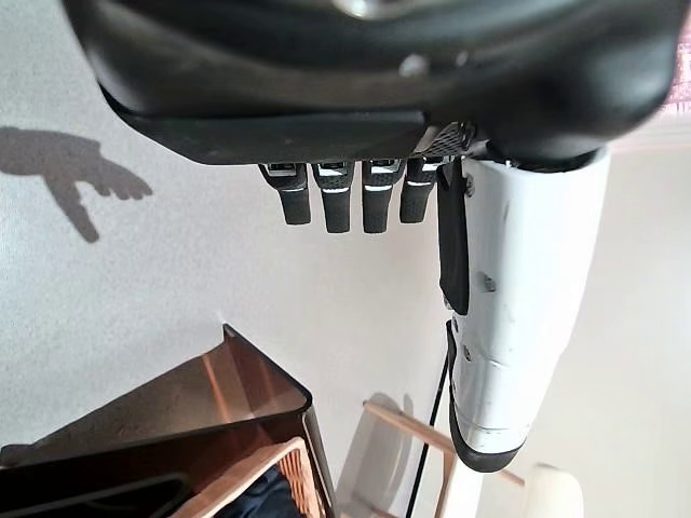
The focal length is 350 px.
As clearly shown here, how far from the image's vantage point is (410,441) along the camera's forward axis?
1.405 metres

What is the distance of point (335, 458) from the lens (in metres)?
1.025

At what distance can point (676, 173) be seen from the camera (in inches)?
57.78

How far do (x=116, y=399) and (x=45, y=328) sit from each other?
0.513 ft

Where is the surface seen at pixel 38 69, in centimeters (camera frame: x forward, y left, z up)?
(44.1, 40.2, 23.0)

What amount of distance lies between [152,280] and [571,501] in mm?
1188

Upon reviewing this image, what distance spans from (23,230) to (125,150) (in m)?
0.170

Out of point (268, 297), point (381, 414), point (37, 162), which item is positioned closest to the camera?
point (37, 162)

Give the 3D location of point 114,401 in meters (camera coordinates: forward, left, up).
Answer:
(0.547, 0.376, -0.236)

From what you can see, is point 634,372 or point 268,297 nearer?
point 268,297

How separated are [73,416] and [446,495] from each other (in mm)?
881

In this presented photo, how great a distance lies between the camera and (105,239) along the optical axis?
51.8 cm

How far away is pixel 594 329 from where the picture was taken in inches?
53.32

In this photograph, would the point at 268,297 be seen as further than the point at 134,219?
Yes

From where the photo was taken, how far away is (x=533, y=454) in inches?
48.95

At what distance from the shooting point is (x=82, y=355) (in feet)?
1.662

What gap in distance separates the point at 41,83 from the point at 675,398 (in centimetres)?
178.6

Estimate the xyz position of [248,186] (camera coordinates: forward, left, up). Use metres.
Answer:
(0.706, 0.214, 0.132)

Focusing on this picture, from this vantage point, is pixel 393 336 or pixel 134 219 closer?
pixel 134 219

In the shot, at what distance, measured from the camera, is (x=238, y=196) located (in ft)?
2.263

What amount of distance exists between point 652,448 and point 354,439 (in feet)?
3.168

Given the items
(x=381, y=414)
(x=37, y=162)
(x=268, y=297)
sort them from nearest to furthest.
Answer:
(x=37, y=162), (x=268, y=297), (x=381, y=414)

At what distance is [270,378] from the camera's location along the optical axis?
566 millimetres
